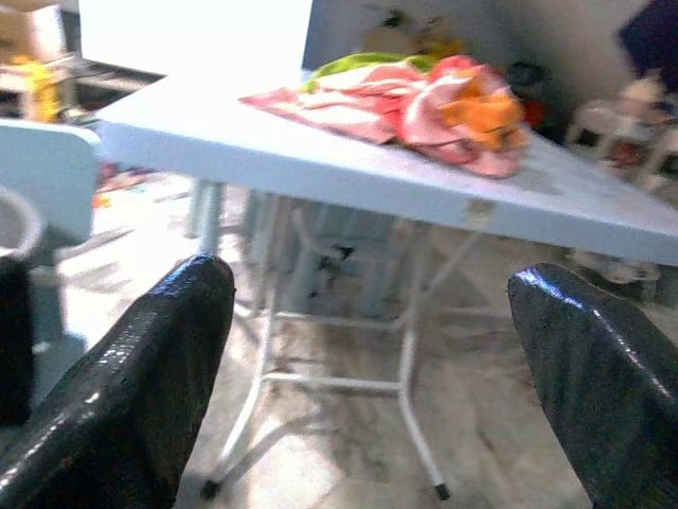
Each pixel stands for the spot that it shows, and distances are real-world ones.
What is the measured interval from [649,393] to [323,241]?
971 millimetres

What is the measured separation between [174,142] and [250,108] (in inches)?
6.85

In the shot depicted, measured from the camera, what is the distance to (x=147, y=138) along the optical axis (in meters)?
0.384

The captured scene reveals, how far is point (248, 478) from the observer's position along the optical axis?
0.889 m

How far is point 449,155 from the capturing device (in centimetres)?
50.4

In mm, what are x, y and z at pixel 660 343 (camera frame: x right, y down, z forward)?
(50, 14, 66)

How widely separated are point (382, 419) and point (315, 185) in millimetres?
850

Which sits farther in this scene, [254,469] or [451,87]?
[254,469]

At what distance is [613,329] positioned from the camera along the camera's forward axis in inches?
2.76

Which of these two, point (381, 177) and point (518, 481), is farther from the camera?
point (518, 481)

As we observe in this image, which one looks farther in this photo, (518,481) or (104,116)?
(518,481)

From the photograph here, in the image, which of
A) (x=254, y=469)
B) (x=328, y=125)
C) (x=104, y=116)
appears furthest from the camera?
(x=254, y=469)

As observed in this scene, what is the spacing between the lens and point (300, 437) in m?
0.993

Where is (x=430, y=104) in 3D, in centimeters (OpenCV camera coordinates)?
(10.5, -16.5, 48.4)

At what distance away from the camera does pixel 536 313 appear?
0.296 feet

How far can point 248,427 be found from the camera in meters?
0.986

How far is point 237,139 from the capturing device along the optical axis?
417 mm

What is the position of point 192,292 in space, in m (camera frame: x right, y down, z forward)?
(-0.027, 0.008, 0.079)

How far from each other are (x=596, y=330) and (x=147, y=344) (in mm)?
73

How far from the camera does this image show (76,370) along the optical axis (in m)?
0.061

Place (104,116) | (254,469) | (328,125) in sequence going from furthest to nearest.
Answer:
(254,469) > (328,125) > (104,116)

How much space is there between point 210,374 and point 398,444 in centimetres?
106.4

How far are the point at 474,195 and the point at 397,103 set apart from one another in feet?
0.533
